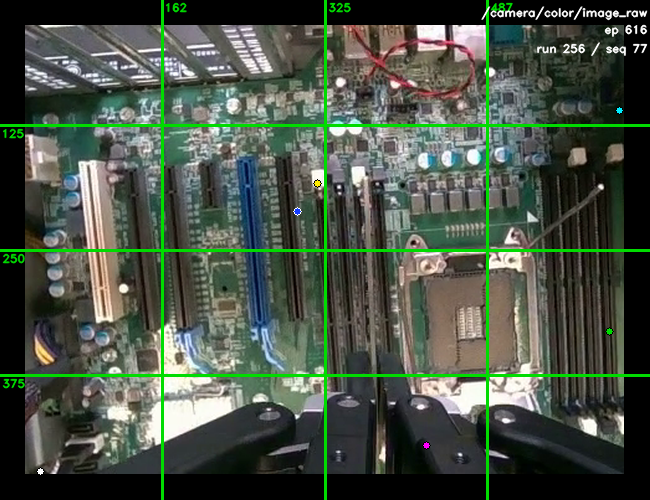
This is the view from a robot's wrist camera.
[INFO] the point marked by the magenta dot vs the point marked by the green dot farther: the point marked by the green dot
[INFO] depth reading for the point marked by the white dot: 10.9 inches
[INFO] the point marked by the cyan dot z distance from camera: 10.4 inches
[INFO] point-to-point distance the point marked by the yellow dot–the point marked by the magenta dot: 7.0 inches
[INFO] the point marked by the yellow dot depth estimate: 10.0 inches
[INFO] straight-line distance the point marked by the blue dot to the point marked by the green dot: 7.4 inches
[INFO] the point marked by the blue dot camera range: 10.7 inches
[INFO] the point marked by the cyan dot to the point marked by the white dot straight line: 15.0 inches
